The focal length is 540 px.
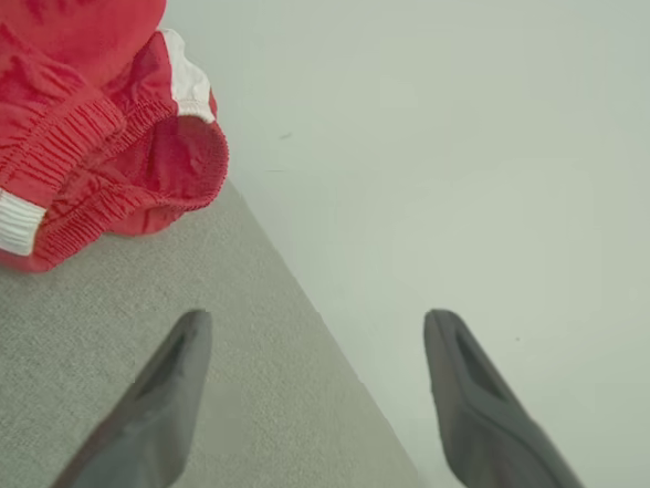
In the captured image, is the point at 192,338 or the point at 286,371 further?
the point at 286,371

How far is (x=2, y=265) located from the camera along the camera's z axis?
7.96 inches

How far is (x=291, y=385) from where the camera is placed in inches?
15.21

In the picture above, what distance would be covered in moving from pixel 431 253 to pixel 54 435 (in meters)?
0.53

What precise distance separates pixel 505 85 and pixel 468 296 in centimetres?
26.6

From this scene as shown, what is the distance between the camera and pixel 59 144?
177 millimetres

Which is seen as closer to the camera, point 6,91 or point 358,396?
point 6,91

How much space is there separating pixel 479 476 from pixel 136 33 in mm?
253

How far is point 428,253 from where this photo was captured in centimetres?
67.1

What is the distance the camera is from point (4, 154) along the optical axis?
0.17m

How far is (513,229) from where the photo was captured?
2.129 ft

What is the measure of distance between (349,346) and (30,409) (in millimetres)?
581

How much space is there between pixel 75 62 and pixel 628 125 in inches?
21.84

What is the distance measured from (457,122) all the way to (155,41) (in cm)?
38.7

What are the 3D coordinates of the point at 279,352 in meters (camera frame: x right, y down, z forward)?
(-0.032, 0.079, 0.387)

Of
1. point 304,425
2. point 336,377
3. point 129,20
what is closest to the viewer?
point 129,20

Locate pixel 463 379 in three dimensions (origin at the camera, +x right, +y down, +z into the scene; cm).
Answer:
(2.2, 2.1, 8.5)

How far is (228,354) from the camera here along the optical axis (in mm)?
319

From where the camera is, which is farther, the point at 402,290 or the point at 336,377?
the point at 402,290

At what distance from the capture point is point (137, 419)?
0.255 ft

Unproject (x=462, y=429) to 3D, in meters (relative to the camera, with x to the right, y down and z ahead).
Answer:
(0.021, 0.028, 0.081)

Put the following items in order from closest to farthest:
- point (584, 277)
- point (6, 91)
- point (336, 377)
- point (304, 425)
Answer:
point (6, 91) < point (304, 425) < point (336, 377) < point (584, 277)

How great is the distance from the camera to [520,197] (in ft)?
2.06
